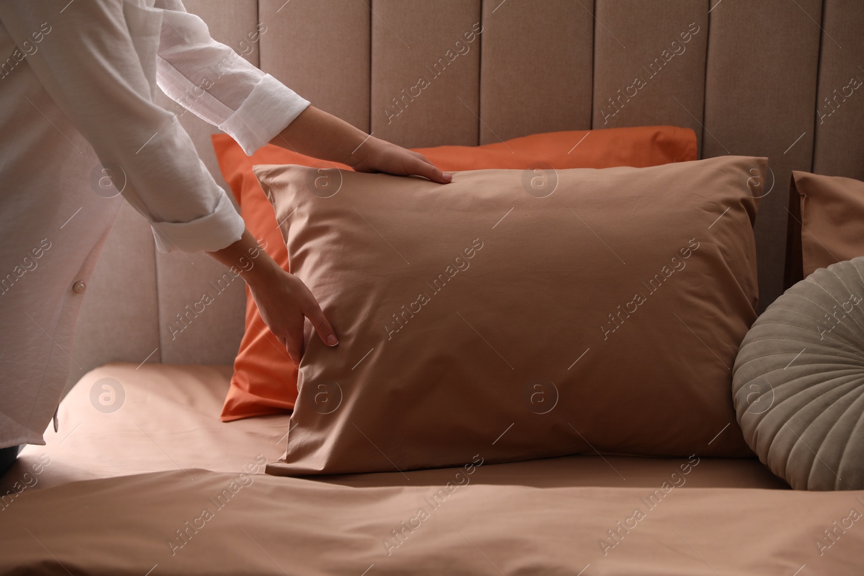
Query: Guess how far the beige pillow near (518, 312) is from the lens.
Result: Close to 38.5 in.
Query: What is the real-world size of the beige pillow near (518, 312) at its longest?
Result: About 22.8 in.
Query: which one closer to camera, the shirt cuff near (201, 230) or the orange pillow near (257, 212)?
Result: It looks like the shirt cuff is nearer.
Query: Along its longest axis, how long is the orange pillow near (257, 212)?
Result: It comes to about 30.9 in.
